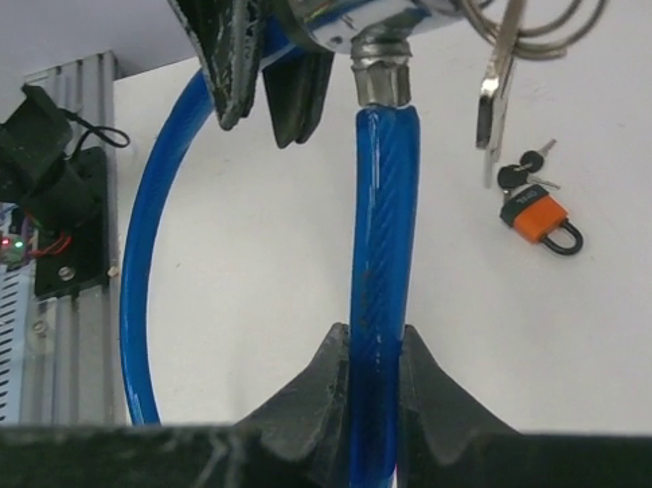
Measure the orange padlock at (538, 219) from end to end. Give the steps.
Actual size ~ 7.1 cm
Endpoints: (515, 195), (571, 254)
Size in pixels = sqrt((571 - 515)**2 + (254 - 195)**2) = 81 px
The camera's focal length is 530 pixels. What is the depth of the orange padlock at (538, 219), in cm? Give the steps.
Distance = focal length * actual size / size in pixels = 530 * 7.1 / 81 = 46.5 cm
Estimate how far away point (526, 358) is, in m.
0.406
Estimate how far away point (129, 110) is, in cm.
64.6
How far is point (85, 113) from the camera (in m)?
0.656
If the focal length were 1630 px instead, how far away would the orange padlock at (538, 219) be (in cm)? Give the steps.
Distance = focal length * actual size / size in pixels = 1630 * 7.1 / 81 = 142.9 cm
